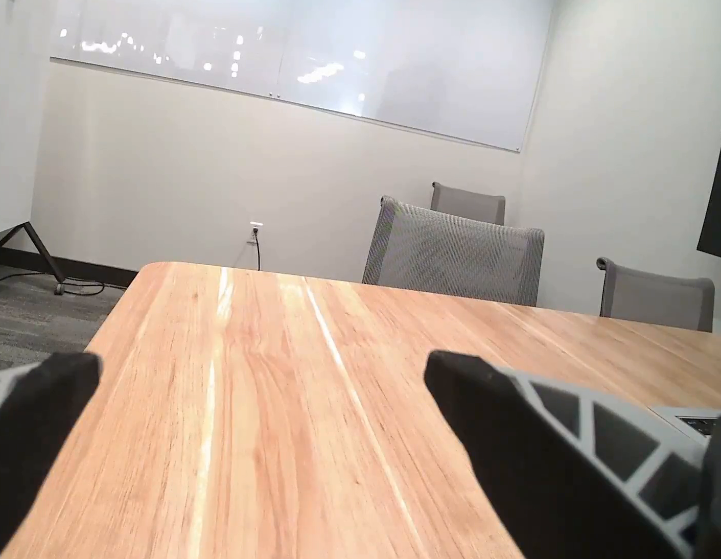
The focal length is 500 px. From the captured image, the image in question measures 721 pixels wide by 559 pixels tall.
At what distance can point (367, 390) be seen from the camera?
0.607m

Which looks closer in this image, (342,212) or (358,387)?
(358,387)

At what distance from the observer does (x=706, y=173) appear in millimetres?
1852

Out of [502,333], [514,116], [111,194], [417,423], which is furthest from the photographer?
[514,116]

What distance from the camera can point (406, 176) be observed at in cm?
296.3

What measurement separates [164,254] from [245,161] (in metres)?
0.733

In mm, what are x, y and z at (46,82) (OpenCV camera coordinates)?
(-1720, -1091, 2378)

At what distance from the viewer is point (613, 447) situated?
8.3 centimetres

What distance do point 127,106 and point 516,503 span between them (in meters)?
2.927

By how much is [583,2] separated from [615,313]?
2.071 metres

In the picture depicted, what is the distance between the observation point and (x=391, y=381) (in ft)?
2.119

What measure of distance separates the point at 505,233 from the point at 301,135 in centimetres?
169.7

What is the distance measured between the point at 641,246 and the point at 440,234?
4.063ft

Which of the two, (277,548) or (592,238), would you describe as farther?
(592,238)

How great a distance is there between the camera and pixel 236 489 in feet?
1.249

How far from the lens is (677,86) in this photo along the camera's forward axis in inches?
78.71

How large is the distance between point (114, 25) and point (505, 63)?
2269 millimetres

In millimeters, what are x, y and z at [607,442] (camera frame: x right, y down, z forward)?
(41, 27, 84)

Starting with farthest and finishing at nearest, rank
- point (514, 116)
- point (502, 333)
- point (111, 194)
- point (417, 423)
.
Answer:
point (514, 116) → point (111, 194) → point (502, 333) → point (417, 423)

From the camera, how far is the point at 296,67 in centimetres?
266.2

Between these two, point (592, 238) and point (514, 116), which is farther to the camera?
point (514, 116)

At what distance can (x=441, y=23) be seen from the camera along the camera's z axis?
2.770 meters

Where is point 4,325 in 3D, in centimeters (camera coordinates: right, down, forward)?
(-158.4, 23.9, 197.7)
